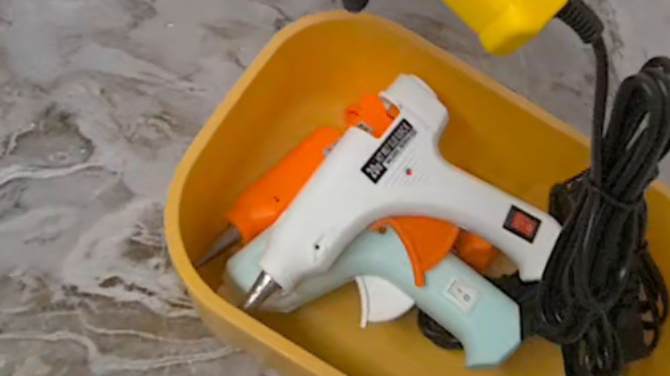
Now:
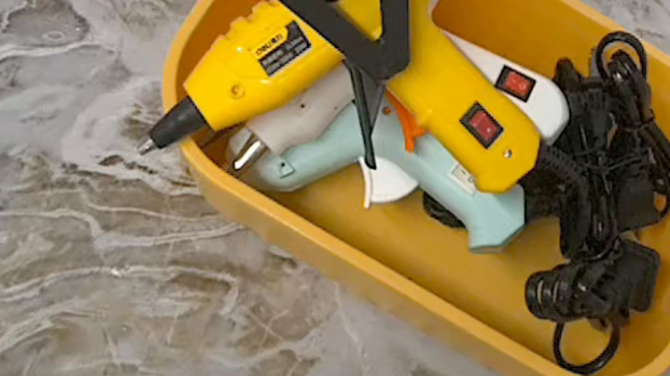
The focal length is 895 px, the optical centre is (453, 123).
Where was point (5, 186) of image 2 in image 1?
[6, 308]
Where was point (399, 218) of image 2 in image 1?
[395, 339]
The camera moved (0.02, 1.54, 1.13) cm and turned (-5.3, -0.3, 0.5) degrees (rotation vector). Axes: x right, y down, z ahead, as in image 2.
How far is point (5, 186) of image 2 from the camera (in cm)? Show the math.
In image 1: (6, 308)
Lens distortion: small, but non-square pixels can throw off triangulation
Depth: about 38.6 cm
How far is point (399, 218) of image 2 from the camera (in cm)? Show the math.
In image 1: (395, 339)
Lens distortion: small, but non-square pixels can throw off triangulation
Depth: about 42.3 cm
